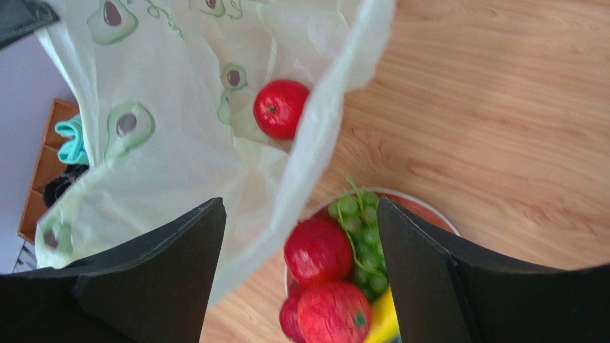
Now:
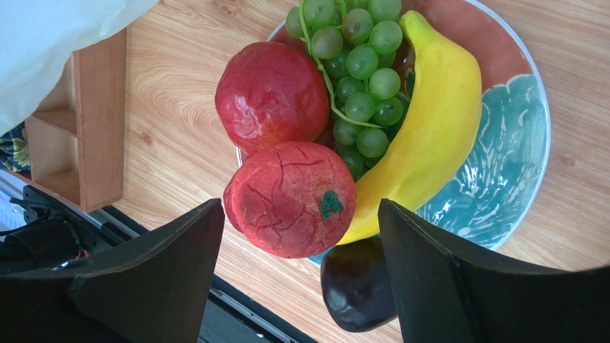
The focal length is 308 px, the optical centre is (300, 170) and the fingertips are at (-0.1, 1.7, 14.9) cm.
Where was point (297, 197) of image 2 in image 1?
[343, 317]
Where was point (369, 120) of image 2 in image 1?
[377, 269]
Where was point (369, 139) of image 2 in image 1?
[377, 281]
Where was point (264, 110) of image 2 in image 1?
[318, 261]
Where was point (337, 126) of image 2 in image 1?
[357, 271]
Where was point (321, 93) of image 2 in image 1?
[348, 251]
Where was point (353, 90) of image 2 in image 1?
[367, 250]
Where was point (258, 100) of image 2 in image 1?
[315, 256]
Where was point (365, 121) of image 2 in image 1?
[374, 271]
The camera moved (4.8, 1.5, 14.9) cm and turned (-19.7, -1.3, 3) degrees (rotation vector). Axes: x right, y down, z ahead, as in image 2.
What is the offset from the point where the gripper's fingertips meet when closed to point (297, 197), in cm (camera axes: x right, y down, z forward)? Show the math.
Same point in image 1: (343, 317)
Lens distortion: small
With the camera's turn undone = (343, 317) rotated by (19.7, 1.3, -3) degrees = (350, 199)
Shift in x = 350 - 297 = 53 px
Pixels from centre = 350 - 300 = 50 px
Depth = (focal length * move right - pixels from centre * move ahead) / shift = (308 * 4.8 - 50 * 14.9) / 53 = (1478.4 - 745) / 53 = 733.4 / 53 = 13.8 cm
Right of the camera = (x - centre x) * depth / focal length = (297 - 300) * 13.8 / 308 = -0.1 cm
Down from the camera = (y - centre y) * depth / focal length = (197 - 170) * 13.8 / 308 = 1.2 cm
Offset = (right, down, depth) - fingertips = (-0.1, 1.2, 13.8) - (-0.1, 1.7, 14.9) = (0.0, -0.5, -1.1) cm
Would the fingertips close on that exact spot? maybe
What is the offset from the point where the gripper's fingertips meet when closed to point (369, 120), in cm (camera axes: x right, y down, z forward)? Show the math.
Same point in image 1: (377, 269)
Lens distortion: small
With the camera's turn undone = (377, 269) rotated by (19.7, 1.3, -3) degrees = (383, 156)
Shift in y = 156 - 120 = 36 px
Pixels from centre = 156 - 170 = -14 px
Depth = (focal length * move down - pixels from centre * move ahead) / shift = (308 * 1.5 - (-14) * 14.9) / 36 = (462 - (-208.6)) / 36 = 670.6 / 36 = 18.6 cm
Right of the camera = (x - centre x) * depth / focal length = (369 - 300) * 18.6 / 308 = 4.2 cm
Down from the camera = (y - centre y) * depth / focal length = (120 - 170) * 18.6 / 308 = -3.0 cm
Offset = (right, down, depth) - fingertips = (4.2, -3.0, 18.6) - (-0.1, 1.7, 14.9) = (4.3, -4.7, 3.7) cm
Would the fingertips close on that exact spot? no
